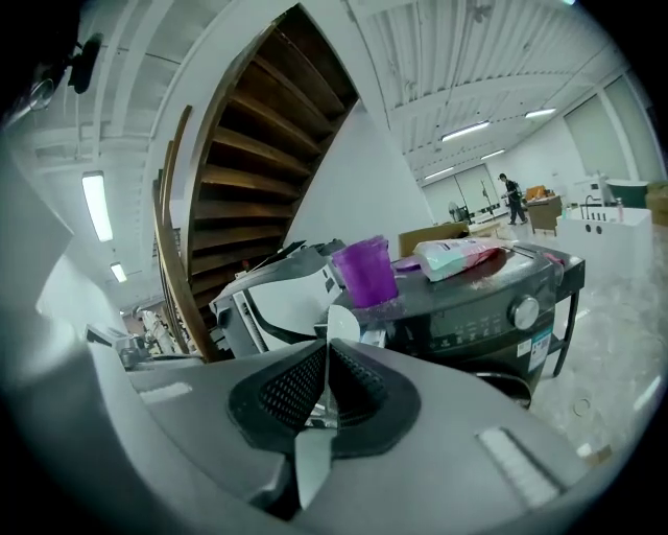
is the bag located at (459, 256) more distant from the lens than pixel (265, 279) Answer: no
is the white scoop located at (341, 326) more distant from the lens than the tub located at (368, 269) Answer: no
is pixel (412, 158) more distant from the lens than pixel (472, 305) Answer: yes
